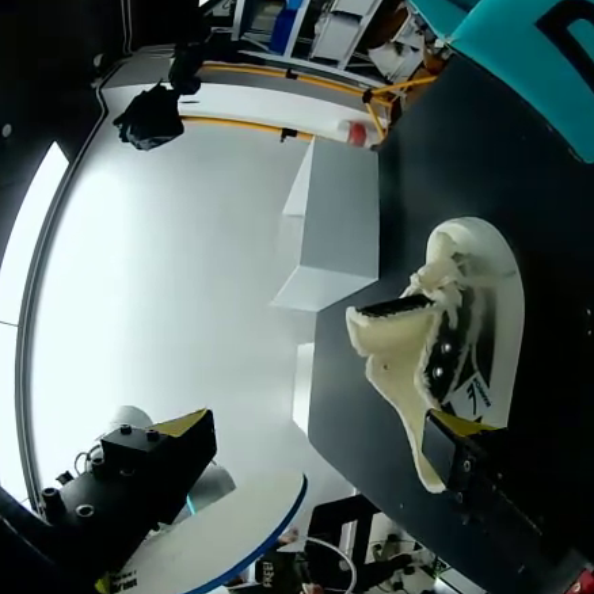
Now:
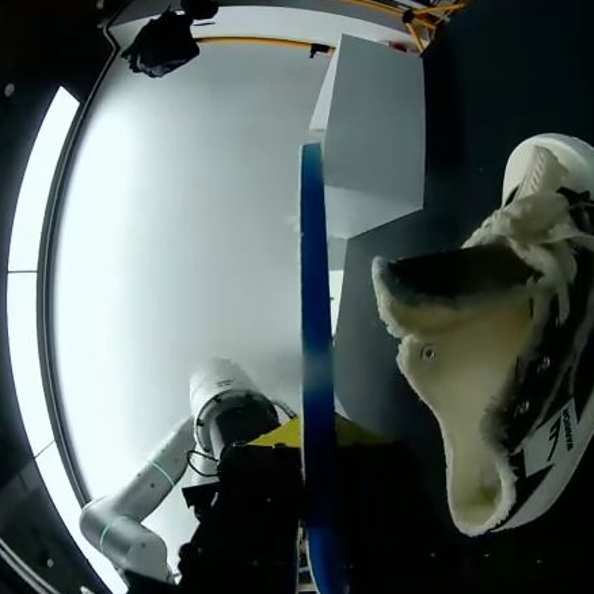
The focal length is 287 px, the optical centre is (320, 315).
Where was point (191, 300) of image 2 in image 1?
[168, 371]
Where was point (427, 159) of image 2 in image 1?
[382, 241]
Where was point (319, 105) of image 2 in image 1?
[293, 193]
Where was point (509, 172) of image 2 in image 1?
[428, 247]
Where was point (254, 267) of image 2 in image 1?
[227, 342]
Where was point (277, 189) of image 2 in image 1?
[249, 268]
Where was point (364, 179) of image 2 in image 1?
[333, 260]
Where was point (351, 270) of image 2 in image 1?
[320, 339]
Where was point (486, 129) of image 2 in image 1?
[423, 215]
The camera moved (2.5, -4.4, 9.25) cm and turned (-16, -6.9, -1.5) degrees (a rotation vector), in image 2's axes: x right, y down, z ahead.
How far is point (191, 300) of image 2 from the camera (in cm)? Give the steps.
Same point in image 1: (168, 371)
Lens distortion: too large to triangulate
Depth by eye ≈ 147.1 cm
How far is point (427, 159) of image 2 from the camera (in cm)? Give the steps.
Same point in image 1: (382, 241)
Lens distortion: too large to triangulate
Depth by eye ≈ 32.9 cm
